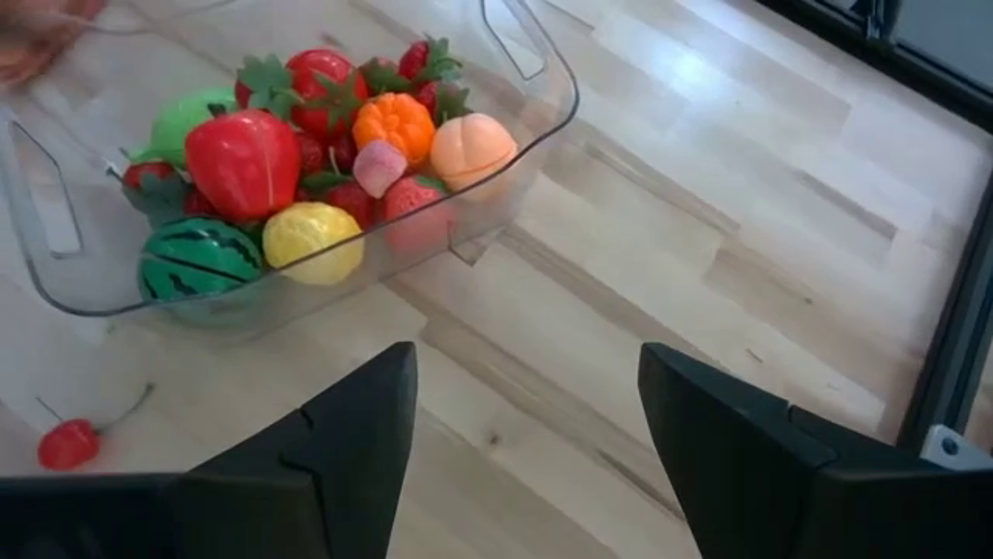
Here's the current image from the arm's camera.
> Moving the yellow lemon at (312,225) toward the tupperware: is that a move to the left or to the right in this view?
left
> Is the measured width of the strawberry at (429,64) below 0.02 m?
no
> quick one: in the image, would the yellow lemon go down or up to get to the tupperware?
up
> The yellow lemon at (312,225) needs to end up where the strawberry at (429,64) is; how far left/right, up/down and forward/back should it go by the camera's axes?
0.054 m to the right, 0.118 m up and 0.070 m forward
